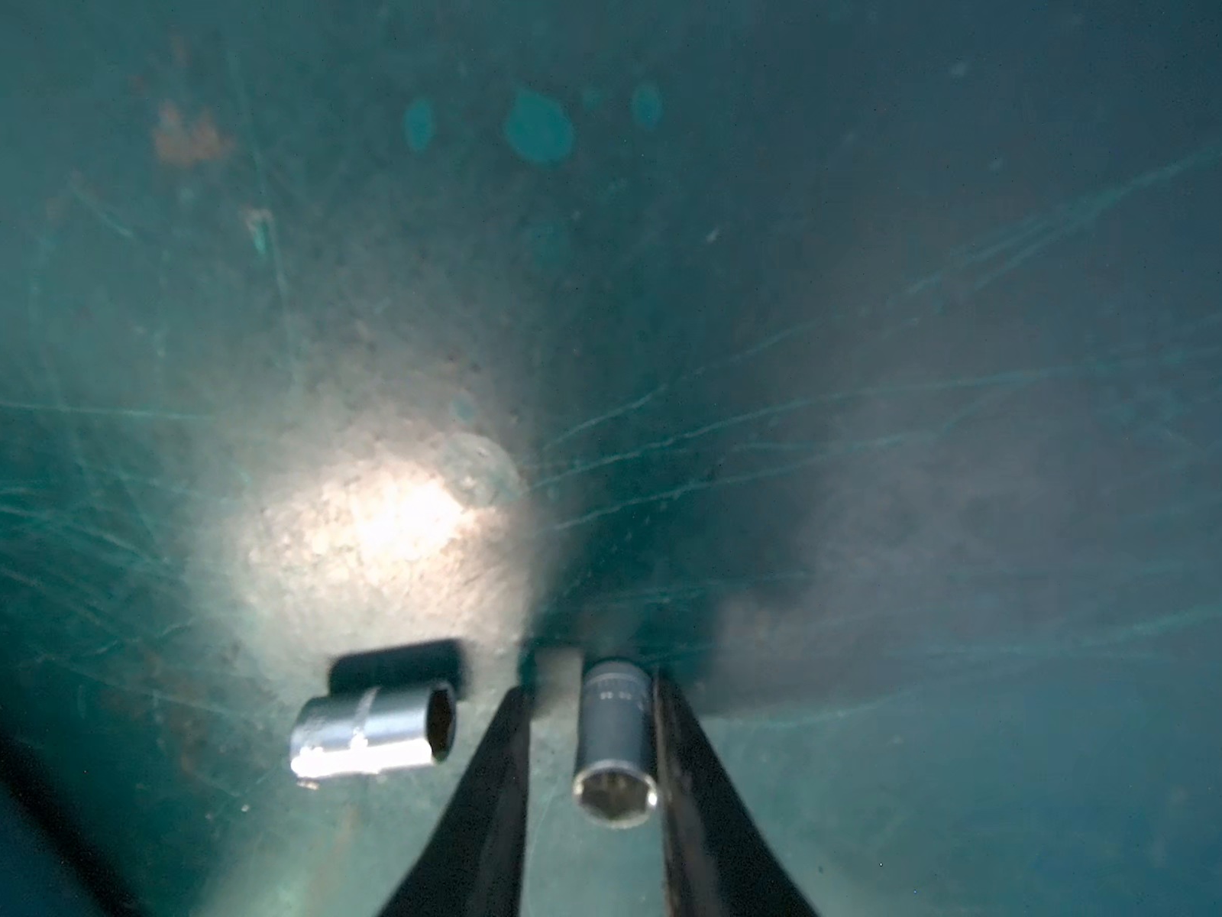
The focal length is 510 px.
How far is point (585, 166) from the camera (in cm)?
6.4
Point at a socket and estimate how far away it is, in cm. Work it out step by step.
Location: (615, 739)
Edge pixels: (577, 745), (653, 742)
Apparent size = √((653 − 577)² + (745 − 742)²) = 76 px
True size ≈ 1.2 cm
Depth = focal length × true size / apparent size = 510 × 1.2 / 76 = 8.1 cm
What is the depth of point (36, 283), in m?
0.072
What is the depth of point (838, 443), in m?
0.075
